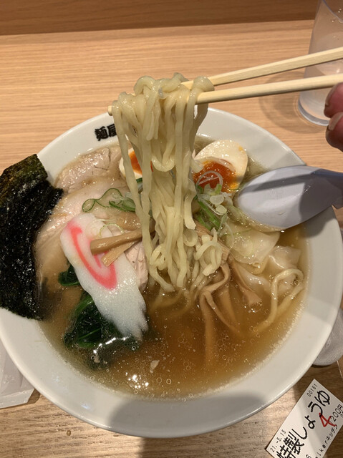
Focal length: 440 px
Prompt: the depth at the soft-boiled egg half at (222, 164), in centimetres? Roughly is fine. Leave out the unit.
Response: 29

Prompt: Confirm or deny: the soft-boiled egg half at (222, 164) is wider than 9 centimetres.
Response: Nope

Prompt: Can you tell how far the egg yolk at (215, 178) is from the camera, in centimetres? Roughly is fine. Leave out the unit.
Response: 29

